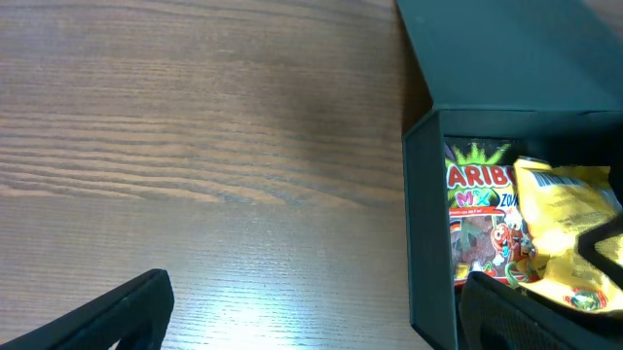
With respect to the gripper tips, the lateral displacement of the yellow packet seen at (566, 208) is two hundred fourteen millimetres right.
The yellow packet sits two hundred sixty-five millimetres from the camera.
